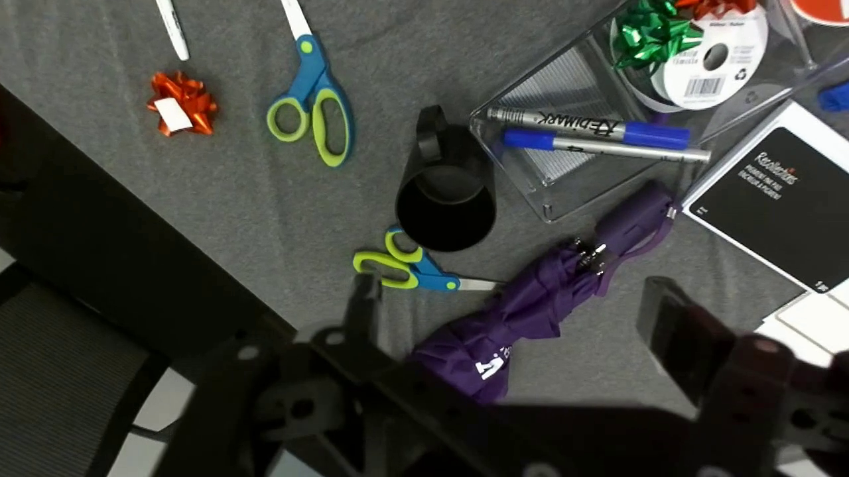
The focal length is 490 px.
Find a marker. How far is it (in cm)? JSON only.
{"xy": [632, 133], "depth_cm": 38.0}
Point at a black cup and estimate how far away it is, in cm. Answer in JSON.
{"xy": [446, 193], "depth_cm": 46.1}
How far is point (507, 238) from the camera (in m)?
0.522
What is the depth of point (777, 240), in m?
0.469
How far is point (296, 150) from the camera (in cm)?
49.2
